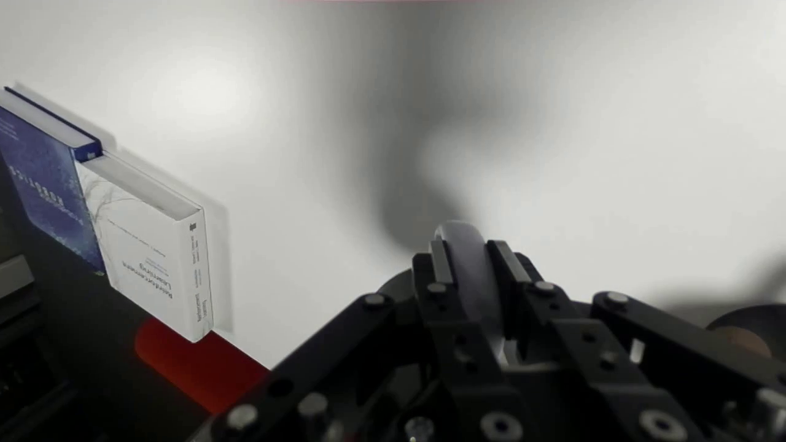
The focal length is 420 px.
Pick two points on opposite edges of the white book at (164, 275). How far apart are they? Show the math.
Actual span: about 25.6 cm
Opposite edges: (132, 166), (182, 335)
Apparent span = sqrt((182 - 132)^2 + (335 - 166)^2) = 176 px
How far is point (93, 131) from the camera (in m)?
0.557
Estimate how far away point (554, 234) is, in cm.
30.9
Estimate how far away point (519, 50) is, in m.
0.263
